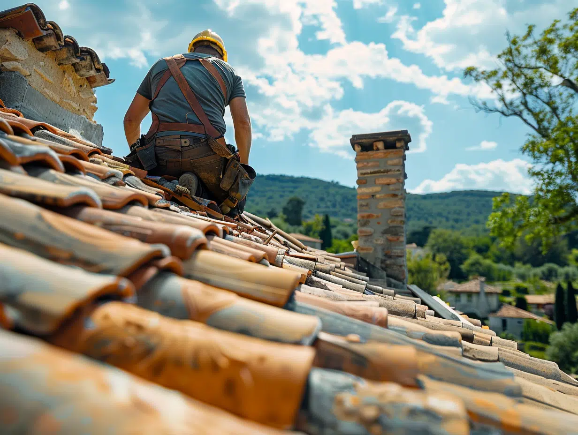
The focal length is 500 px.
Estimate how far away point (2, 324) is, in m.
1.243
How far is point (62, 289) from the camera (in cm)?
128.2
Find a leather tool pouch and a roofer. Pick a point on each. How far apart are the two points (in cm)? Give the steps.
Leather tool pouch: pixel (237, 179), depth: about 313.9 cm
Roofer: pixel (193, 124), depth: about 303.8 cm
Gap in the image plane: about 41.5 cm
Depth gap = 313.9 - 303.8 = 10.1 cm
Total distance = sqrt(gap in the image plane^2 + depth gap^2) = sqrt(41.5^2 + 10.1^2) = 42.7 cm
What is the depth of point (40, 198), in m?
1.549
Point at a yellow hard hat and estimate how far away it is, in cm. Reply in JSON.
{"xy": [210, 40], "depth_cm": 336.6}
